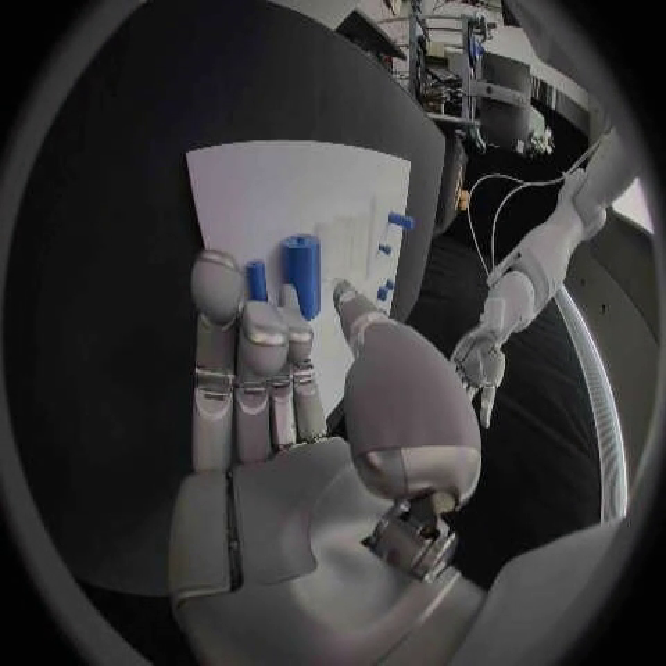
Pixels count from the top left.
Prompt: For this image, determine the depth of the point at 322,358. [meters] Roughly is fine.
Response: ~0.27 meters

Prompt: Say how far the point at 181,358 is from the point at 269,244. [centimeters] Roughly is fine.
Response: ~10 centimeters

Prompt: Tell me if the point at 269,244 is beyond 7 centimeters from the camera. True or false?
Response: True

